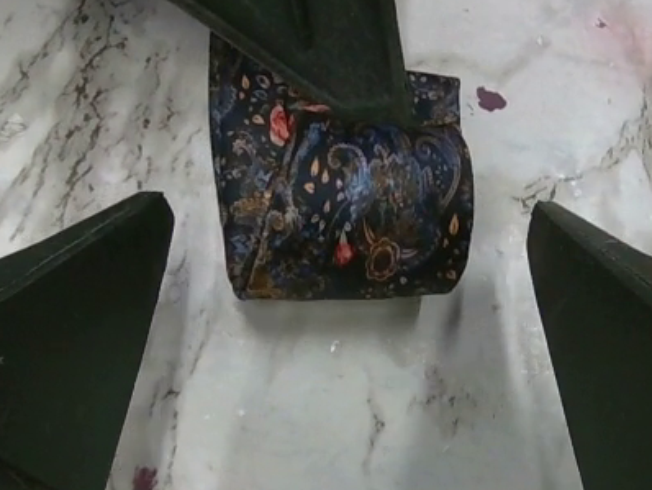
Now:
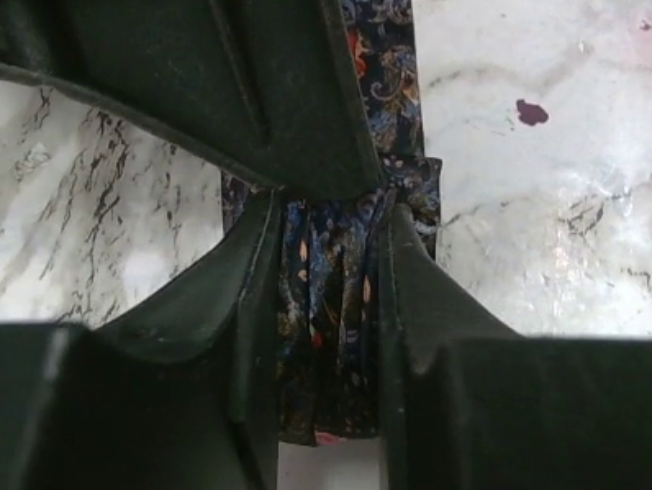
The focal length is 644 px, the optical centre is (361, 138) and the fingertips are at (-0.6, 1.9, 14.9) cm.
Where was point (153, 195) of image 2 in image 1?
[124, 166]
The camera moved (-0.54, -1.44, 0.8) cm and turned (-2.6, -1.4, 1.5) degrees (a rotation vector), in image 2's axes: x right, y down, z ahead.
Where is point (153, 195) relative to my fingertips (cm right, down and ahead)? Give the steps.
Same point in image 1: (124, 166)
Lens distortion: small
Without the rotation = (124, 166) rotated by (2.6, 1.4, -1.5) degrees = (142, 143)
Parallax in y = 143 - 195 = -52 px
Pixels from centre = 143 - 138 = 5 px
Depth = (focal length × move down - pixels from centre × move ahead) / parallax = (644 × (-1.44) - 5 × 0.8) / (-52) = (-927.36 - 4) / (-52) = -931.36 / (-52) = 17.9 cm
Right of the camera = (x - centre x) × depth / focal length = (153 - 361) × 17.9 / 644 = -5.8 cm
Down from the camera = (y - centre y) × depth / focal length = (195 - 138) × 17.9 / 644 = 1.6 cm
Offset = (right, down, depth) - fingertips = (-5.8, 1.6, 17.9) - (-0.6, 1.9, 14.9) = (-5.2, -0.3, 3.0) cm
Between the fingers? no
